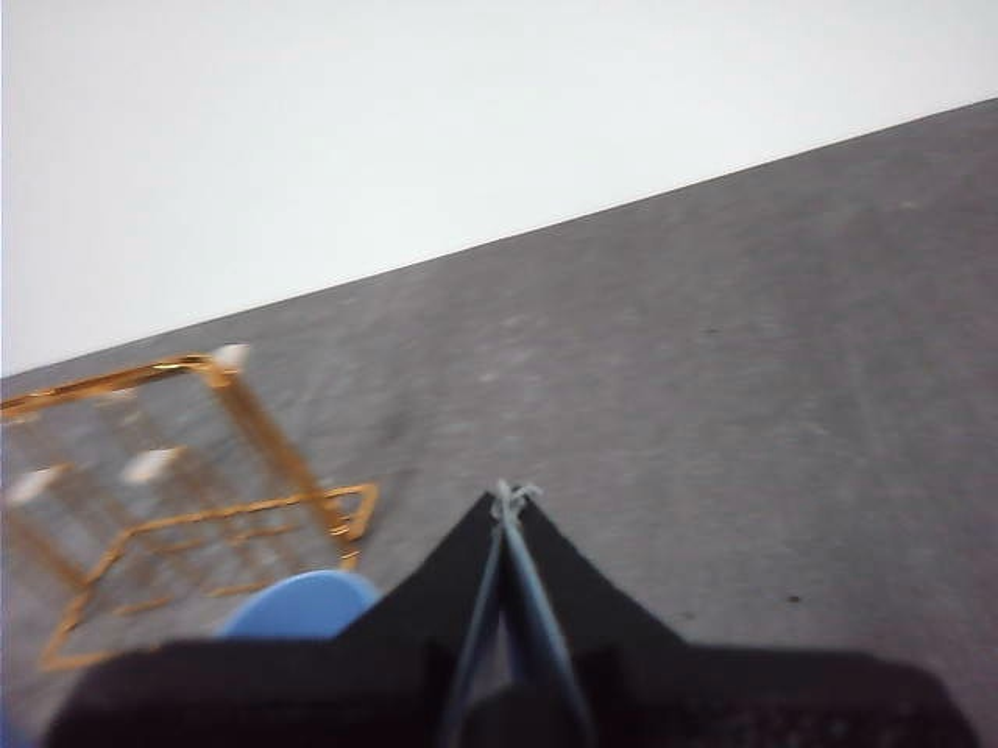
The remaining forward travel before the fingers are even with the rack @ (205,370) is 0.235 meters.
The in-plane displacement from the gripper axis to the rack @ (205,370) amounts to 0.162 meters to the left and 0.063 meters down.
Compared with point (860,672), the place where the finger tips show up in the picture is higher.
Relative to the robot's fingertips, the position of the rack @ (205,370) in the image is higher.
